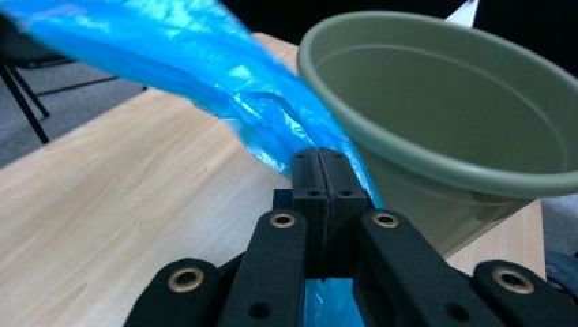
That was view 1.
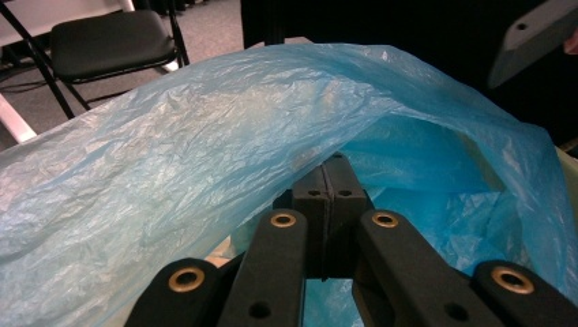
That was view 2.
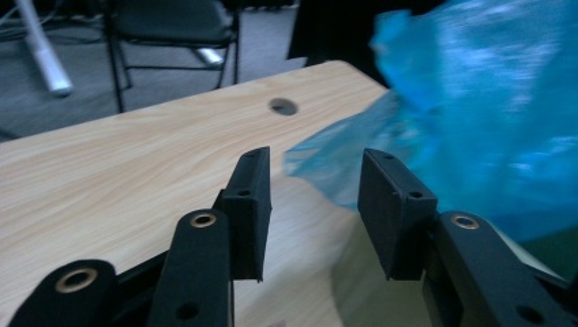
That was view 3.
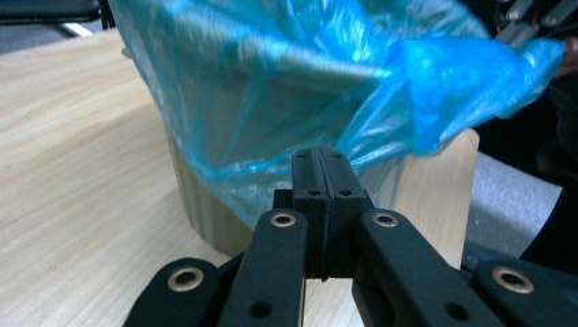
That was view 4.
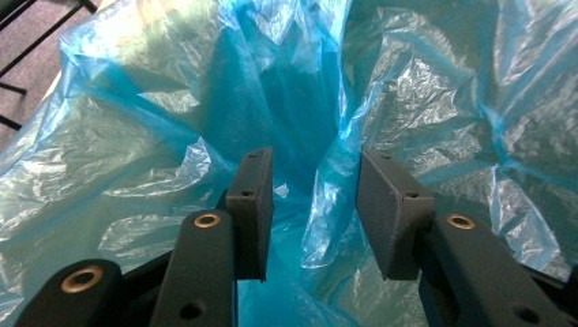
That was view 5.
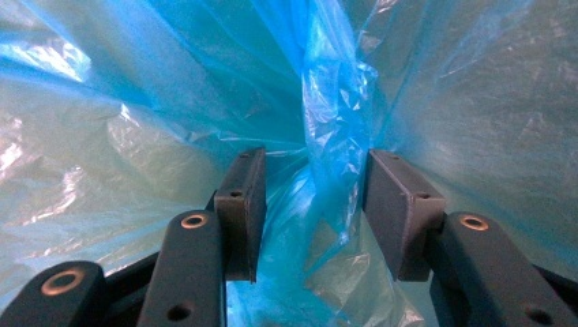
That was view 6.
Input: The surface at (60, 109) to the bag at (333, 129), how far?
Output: around 0.152 m
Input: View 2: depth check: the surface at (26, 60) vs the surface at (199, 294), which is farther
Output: the surface at (26, 60)
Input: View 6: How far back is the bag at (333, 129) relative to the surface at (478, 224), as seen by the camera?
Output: around 0.046 m
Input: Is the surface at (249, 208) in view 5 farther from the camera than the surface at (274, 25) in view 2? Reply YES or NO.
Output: NO
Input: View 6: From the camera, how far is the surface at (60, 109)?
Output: around 0.162 m
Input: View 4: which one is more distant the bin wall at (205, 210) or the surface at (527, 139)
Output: the surface at (527, 139)
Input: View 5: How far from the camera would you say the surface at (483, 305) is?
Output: around 0.046 m
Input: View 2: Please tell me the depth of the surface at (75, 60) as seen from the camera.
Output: around 0.909 m
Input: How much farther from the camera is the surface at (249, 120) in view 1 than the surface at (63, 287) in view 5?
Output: 0.072 m
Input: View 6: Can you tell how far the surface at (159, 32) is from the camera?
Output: around 0.138 m
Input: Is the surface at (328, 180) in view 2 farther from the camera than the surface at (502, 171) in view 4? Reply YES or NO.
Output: NO
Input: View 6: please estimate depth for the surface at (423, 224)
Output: around 0.075 m
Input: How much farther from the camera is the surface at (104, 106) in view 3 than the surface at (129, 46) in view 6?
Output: 1.130 m
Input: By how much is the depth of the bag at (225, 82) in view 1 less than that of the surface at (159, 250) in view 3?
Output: 0.156 m
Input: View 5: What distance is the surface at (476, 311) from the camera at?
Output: around 0.047 m
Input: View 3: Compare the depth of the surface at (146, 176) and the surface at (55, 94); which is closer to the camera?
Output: the surface at (146, 176)
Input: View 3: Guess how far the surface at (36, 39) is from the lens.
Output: around 1.357 m
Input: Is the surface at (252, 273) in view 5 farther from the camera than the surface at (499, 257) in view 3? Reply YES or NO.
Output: YES
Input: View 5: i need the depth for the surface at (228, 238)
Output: around 0.064 m
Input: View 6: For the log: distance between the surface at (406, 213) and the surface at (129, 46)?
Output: around 0.147 m
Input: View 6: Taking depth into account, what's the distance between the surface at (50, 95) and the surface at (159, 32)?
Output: around 0.079 m
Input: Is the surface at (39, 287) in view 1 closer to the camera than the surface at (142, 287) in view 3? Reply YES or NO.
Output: NO
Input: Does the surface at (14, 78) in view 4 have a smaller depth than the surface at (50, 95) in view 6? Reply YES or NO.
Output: NO
